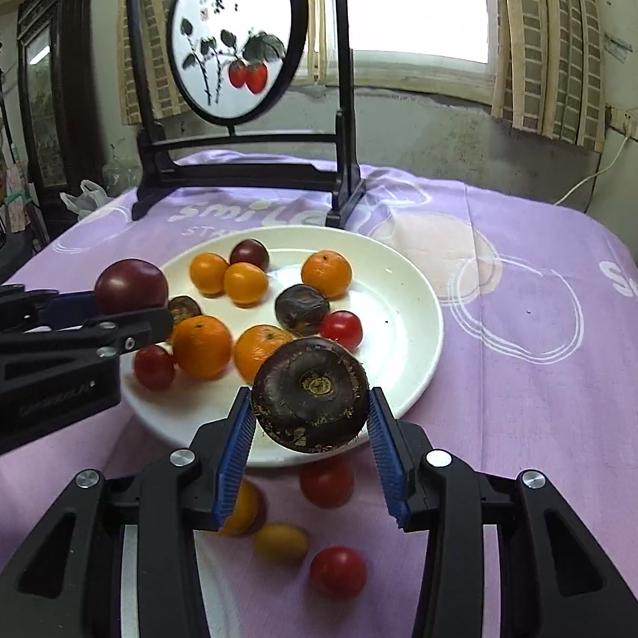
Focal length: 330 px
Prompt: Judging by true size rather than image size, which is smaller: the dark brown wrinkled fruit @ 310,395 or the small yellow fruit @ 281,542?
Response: the small yellow fruit

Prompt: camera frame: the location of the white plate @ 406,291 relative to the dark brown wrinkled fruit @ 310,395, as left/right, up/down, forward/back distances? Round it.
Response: 8 centimetres to the right, 5 centimetres up and 16 centimetres forward

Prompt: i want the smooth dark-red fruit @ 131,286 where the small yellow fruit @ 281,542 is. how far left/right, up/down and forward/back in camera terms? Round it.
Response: 7 centimetres to the right, 13 centimetres down and 1 centimetre back

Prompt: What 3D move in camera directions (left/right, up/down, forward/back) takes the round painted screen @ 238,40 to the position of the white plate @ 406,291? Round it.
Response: 17 centimetres to the right, 33 centimetres down and 3 centimetres back

